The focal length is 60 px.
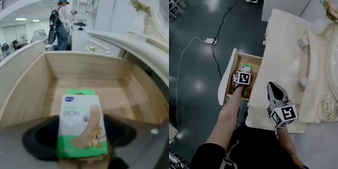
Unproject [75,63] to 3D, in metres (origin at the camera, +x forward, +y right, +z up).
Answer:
(0.142, -0.021, 0.050)

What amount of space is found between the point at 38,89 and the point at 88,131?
0.11 m

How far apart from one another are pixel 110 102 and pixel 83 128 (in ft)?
0.31

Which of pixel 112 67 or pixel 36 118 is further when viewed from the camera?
pixel 112 67

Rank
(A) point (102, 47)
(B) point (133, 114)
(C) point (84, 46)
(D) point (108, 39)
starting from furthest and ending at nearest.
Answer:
(C) point (84, 46), (A) point (102, 47), (D) point (108, 39), (B) point (133, 114)

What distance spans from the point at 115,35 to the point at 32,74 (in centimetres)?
23.8

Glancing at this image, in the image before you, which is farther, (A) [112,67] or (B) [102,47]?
(B) [102,47]

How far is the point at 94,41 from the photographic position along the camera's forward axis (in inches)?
11.79

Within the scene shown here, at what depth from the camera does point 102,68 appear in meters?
0.16

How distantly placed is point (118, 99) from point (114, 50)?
15.7cm

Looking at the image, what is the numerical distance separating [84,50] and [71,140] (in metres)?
1.18

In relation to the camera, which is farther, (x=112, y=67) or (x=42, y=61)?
(x=112, y=67)

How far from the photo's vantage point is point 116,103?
0.455ft

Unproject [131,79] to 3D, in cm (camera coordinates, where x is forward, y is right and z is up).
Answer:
(17.6, 15.5, 1.6)

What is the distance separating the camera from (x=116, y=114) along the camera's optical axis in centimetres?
12.0

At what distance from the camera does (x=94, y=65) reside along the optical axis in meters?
0.15

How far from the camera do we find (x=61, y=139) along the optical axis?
0.06m

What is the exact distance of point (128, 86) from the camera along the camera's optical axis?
0.18m

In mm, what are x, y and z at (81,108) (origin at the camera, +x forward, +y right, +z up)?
(91, -4, -38)

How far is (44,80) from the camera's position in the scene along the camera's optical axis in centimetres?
12.1

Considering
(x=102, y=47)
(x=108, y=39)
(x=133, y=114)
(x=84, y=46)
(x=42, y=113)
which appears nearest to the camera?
(x=42, y=113)

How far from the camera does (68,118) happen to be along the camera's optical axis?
80 mm

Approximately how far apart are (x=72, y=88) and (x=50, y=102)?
0.211ft
